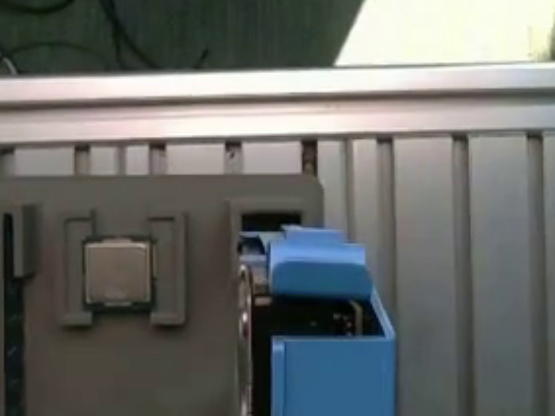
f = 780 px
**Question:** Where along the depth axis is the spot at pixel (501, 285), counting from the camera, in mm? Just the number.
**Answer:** 416

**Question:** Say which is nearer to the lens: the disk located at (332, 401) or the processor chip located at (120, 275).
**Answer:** disk

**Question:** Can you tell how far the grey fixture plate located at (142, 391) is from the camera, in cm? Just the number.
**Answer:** 40.2

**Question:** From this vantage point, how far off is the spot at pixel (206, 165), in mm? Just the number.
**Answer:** 408

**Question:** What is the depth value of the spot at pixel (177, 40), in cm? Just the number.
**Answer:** 123.3

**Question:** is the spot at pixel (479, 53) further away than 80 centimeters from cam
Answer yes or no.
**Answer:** yes

